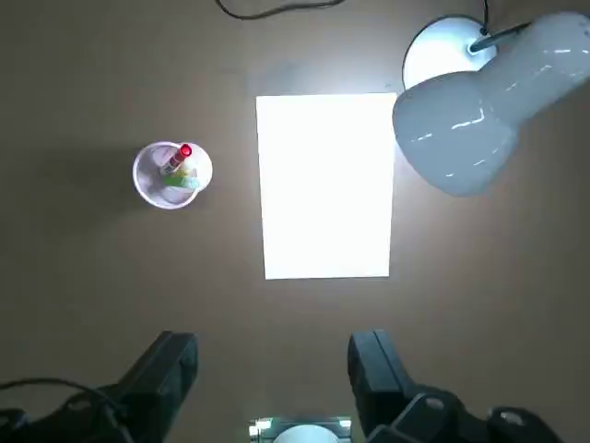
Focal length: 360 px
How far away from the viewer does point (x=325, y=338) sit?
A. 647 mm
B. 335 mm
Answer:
A.
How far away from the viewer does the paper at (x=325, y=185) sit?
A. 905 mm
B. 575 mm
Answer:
B.
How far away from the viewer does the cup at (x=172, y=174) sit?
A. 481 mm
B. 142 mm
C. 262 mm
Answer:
A.
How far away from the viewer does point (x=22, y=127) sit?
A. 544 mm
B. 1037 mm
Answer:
A.
